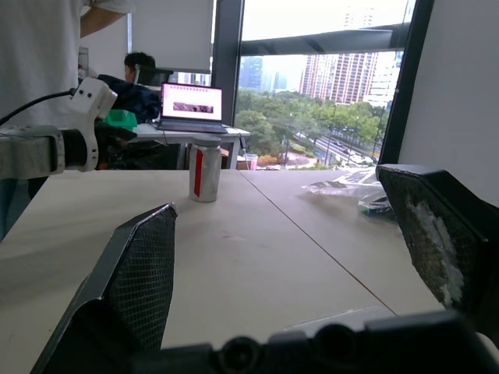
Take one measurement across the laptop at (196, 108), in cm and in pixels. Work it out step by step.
Actual size ≈ 29.5 cm
Opposite edges: (162, 106), (221, 111)
Apparent size = √((221 - 162)² + (111 - 106)²) = 59 px
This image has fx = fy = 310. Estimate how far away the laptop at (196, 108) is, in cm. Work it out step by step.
Distance from the camera = focal length · actual size / apparent size = 310 · 29.5 / 59 = 155.0 cm
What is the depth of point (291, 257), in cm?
40.2
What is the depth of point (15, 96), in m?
0.827
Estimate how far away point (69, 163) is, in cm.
36.5
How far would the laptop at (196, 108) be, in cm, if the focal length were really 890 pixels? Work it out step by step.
Distance from the camera = focal length · actual size / apparent size = 890 · 29.5 / 59 = 445.0 cm
